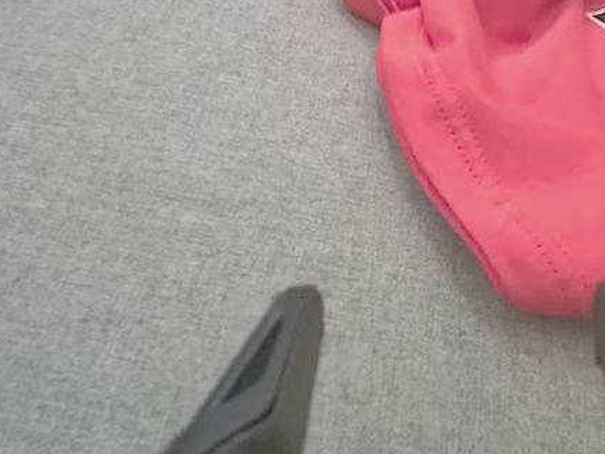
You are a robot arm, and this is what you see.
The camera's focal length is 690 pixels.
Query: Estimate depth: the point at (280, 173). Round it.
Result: 7 inches
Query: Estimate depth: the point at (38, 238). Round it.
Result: 7 inches
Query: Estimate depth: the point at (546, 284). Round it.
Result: 6 inches
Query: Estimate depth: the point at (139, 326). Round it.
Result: 6 inches
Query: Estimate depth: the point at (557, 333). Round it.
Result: 6 inches
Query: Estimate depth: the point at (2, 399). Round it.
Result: 6 inches
